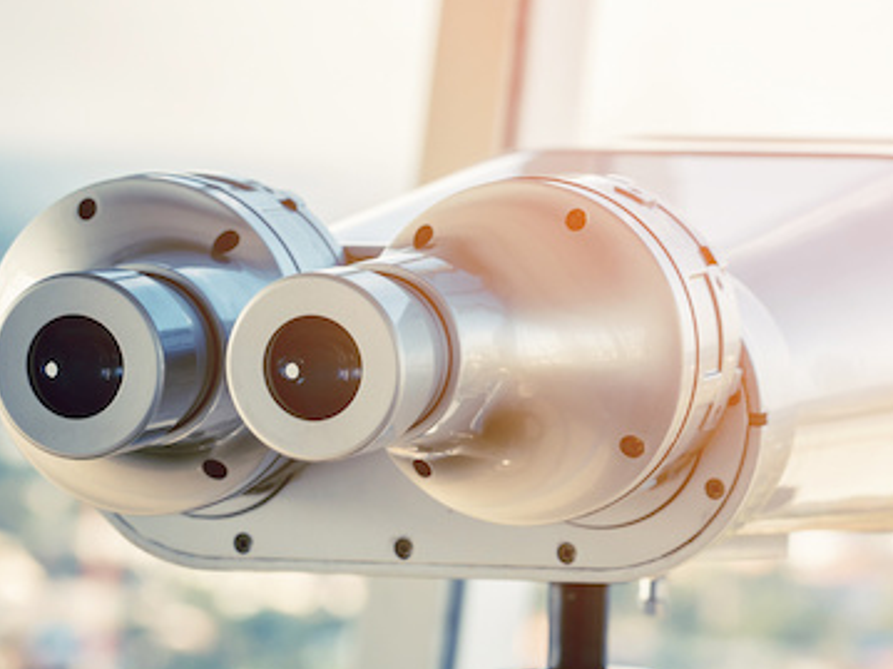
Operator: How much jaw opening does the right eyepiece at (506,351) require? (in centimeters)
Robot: 7.9 centimeters.
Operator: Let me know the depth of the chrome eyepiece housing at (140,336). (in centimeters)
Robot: 73.7 centimeters.
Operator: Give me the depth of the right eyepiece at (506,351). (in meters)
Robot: 0.747 meters.
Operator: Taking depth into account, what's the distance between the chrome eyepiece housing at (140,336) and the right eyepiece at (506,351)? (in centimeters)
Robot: 8.3 centimeters.
